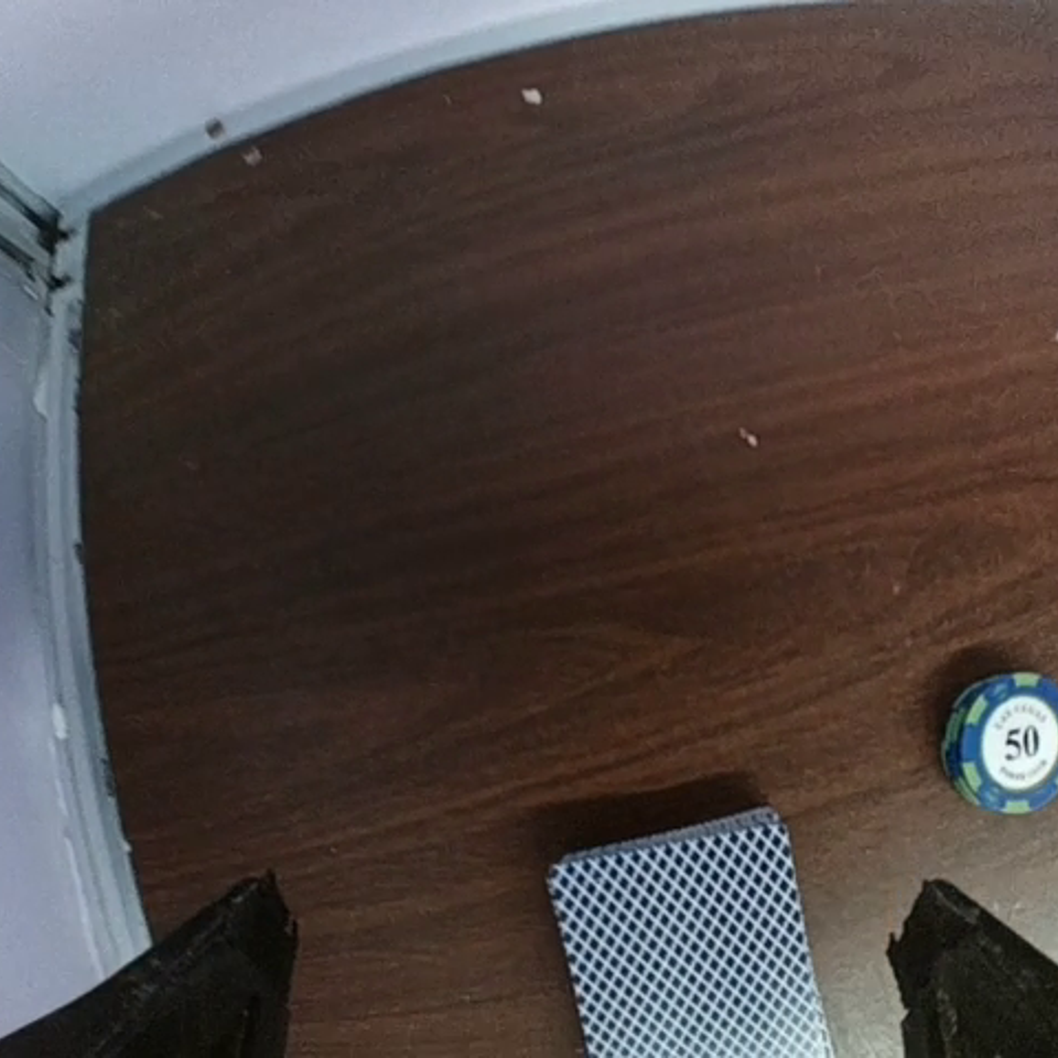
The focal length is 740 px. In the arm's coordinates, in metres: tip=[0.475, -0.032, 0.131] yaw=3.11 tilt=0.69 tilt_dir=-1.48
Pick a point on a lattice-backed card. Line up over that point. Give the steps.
Lattice-backed card: pixel (682, 926)
Going straight down, the gripper lands at: (628, 846)
Gap right in the image ~ 0.014 m
Gap up in the image ~ -0.022 m
Image right, in the arm's axes = (cos(yaw), sin(yaw)) = (cos(3.11), sin(3.11)) = (-1.000, 0.032)
Image up, in the arm's axes = (-sin(yaw), cos(yaw)) = (-0.032, -1.000)
Move = gap right * image right + gap up * image up = 0.014 * (-1.000, 0.032) + (-0.022) * (-0.032, -1.000) = (-0.013, 0.022) m
Target = tip + move = (0.475, -0.032) + (-0.013, 0.022) = (0.462, -0.010) m
Length of the move = sqrt((-0.013)**2 + 0.022**2) = 0.026 m
Lined up before moving (within 0.02 m)? 0.026 >= 0.02, so no
